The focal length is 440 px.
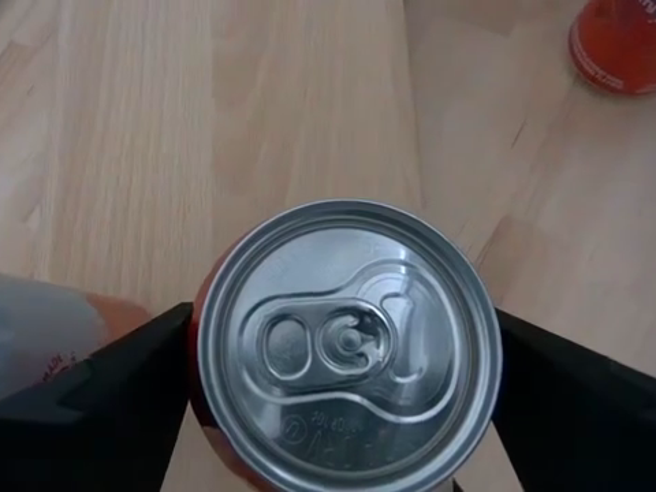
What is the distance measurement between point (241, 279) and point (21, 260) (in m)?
0.239

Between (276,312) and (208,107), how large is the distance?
17.3 cm

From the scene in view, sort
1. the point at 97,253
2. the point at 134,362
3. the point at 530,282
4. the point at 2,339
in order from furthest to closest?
the point at 530,282, the point at 97,253, the point at 2,339, the point at 134,362

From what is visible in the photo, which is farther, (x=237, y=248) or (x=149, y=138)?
(x=149, y=138)

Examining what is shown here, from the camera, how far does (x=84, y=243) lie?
20.9cm

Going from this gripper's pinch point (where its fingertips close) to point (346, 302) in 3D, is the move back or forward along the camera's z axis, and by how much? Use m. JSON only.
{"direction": "back", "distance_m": 0.027}

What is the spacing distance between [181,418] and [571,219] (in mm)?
238

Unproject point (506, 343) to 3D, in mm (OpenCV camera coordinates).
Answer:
(35, 19, 90)

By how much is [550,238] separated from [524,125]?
0.224 ft

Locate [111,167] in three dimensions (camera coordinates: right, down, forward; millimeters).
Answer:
(-111, -40, 218)

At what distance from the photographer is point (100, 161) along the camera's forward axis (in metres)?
0.218

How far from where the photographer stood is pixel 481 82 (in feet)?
0.894

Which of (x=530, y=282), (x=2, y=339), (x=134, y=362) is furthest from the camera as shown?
(x=530, y=282)

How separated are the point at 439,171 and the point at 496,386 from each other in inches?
7.71

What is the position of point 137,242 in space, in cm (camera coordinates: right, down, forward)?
(-9.3, -0.2, 20.9)

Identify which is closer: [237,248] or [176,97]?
[237,248]

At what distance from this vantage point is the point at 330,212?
0.287 feet

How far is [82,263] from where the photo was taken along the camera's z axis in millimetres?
207

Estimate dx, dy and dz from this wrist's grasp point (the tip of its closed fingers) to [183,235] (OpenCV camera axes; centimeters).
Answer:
(-7.1, -2.5, 9.9)

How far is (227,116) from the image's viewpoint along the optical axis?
0.222m

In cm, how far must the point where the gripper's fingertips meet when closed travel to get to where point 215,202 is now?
12.4

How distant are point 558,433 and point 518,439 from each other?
13 millimetres

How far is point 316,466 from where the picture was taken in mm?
74

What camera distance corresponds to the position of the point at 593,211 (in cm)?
25.5

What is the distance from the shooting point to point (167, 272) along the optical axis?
0.206 metres

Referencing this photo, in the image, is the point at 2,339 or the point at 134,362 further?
the point at 2,339

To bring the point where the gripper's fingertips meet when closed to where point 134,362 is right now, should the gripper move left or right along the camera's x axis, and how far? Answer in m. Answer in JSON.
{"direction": "left", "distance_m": 0.034}
